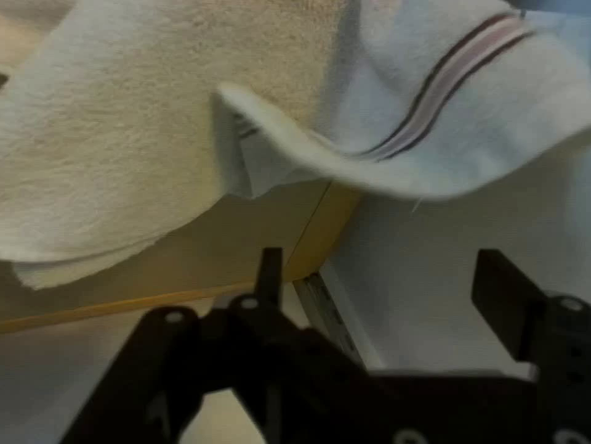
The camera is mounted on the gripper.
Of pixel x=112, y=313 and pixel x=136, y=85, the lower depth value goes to pixel x=136, y=85.
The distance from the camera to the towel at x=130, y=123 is 7.9 in.
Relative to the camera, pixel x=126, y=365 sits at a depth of 3.7 in.
